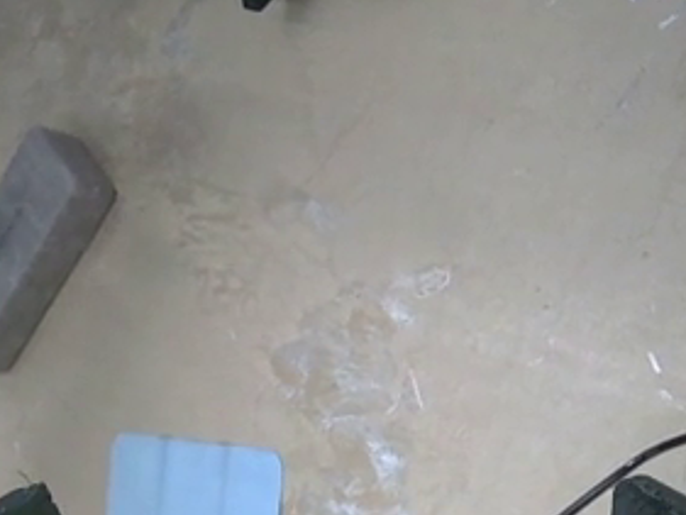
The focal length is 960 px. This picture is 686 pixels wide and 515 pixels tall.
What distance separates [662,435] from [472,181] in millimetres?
146

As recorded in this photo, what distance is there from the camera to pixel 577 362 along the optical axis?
410 mm

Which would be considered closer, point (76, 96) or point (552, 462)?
point (552, 462)

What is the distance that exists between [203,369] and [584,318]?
0.23m

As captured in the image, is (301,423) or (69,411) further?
(69,411)

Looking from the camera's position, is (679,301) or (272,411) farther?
(272,411)

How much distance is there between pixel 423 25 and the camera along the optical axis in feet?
1.59

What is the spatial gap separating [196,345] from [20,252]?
141 millimetres

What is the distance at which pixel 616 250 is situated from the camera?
40.8 centimetres

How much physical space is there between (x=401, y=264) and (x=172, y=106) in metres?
0.20

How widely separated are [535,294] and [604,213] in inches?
1.78

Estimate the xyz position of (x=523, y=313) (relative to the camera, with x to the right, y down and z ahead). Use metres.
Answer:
(0.080, 0.026, 0.428)

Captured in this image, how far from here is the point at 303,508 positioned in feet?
1.59

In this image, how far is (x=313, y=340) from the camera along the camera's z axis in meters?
0.50

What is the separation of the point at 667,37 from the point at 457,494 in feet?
0.71

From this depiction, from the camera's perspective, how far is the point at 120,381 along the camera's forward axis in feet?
1.91

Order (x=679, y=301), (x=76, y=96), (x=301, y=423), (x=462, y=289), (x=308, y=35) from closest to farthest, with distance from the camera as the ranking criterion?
(x=679, y=301)
(x=462, y=289)
(x=301, y=423)
(x=308, y=35)
(x=76, y=96)

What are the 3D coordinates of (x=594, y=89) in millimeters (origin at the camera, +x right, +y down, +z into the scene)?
(108, -71, 426)

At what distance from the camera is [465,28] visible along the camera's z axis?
470 mm

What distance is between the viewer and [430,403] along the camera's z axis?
450 mm

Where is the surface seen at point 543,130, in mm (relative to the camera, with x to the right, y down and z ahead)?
(89, -55, 437)

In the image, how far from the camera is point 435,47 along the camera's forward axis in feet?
1.57

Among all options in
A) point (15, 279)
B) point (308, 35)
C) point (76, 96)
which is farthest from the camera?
point (76, 96)
